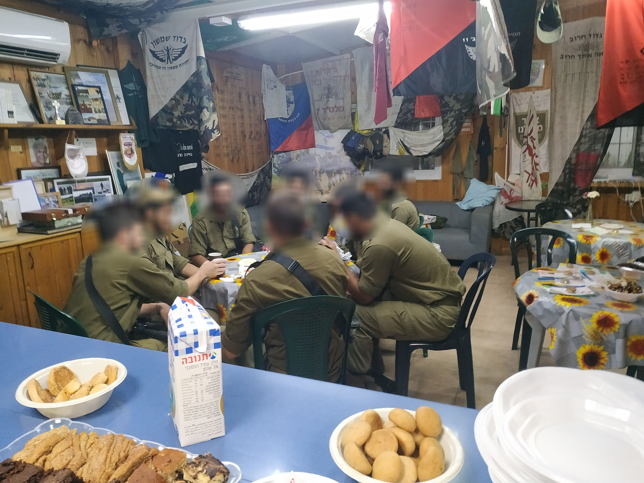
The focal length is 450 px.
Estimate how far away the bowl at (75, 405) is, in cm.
84.8
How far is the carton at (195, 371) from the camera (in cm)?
78.7
